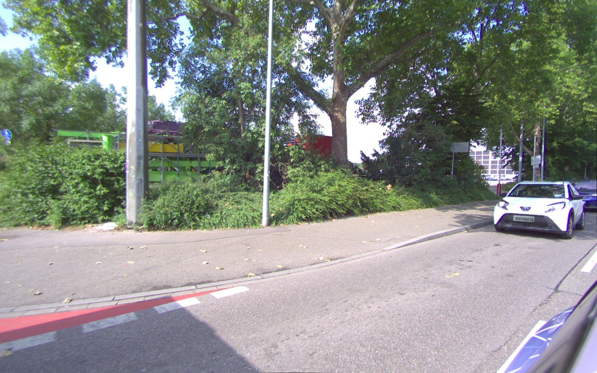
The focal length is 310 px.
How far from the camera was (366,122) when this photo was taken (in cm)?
2121

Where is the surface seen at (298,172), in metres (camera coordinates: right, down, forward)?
(0.13, -0.34, 10.36)

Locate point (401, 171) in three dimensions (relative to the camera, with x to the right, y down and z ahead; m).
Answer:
(5.05, -0.53, 14.56)

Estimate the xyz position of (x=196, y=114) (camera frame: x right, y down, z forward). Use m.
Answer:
(-3.02, -2.05, 9.55)

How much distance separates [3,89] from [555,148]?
48.9m

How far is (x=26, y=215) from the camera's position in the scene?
7.36 meters

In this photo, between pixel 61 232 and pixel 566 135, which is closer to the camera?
pixel 61 232

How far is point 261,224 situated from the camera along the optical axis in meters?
8.41

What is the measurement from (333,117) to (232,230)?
6228mm

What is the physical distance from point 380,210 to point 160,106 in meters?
8.30

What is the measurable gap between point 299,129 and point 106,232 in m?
6.19

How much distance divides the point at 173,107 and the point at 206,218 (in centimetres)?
338

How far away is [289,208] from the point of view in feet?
29.8

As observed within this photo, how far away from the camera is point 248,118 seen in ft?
32.9

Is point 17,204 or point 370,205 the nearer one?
point 17,204

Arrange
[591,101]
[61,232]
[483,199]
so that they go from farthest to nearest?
1. [591,101]
2. [483,199]
3. [61,232]

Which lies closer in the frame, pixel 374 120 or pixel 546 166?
pixel 374 120

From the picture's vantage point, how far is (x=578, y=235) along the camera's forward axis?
8495 millimetres

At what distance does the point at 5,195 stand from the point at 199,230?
16.4ft

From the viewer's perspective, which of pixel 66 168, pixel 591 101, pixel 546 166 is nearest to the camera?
pixel 66 168

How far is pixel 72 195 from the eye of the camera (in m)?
8.12

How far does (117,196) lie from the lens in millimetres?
7253

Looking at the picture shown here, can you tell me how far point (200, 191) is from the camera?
883cm
